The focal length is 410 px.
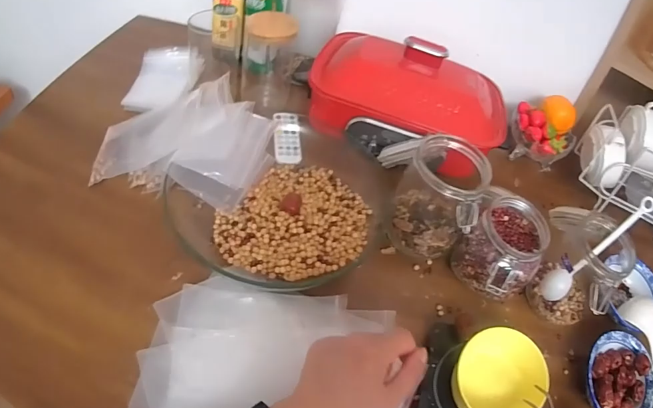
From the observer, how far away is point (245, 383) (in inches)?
15.06

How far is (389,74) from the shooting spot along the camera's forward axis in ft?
2.03

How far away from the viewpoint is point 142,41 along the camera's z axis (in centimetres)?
74.4

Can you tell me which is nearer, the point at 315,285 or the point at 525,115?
the point at 315,285

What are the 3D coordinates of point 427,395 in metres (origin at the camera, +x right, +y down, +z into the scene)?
(0.113, 0.215, 0.415)

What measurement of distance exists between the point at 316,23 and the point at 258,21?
6.15 inches

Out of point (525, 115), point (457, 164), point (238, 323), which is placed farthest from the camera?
point (525, 115)

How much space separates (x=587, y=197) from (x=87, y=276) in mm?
851

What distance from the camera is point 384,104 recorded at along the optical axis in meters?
0.60

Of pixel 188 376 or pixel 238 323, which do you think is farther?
pixel 238 323

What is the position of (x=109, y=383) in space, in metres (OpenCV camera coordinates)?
(-0.237, 0.198, 0.371)

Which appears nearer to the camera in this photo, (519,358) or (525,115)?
(519,358)

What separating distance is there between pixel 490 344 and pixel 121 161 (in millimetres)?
573

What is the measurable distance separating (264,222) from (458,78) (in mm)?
378

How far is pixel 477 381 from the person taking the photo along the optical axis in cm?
42.2

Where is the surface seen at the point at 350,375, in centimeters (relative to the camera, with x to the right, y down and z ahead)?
(1.9, 14.2, 31.8)

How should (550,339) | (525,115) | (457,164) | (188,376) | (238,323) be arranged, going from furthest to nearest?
(525,115)
(457,164)
(550,339)
(238,323)
(188,376)

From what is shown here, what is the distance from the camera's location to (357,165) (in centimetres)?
58.7

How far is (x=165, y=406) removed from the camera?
0.37 metres

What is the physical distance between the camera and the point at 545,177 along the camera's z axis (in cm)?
70.0

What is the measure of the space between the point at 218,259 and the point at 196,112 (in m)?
0.21

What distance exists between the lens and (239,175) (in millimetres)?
522

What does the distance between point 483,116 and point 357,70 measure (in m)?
0.21
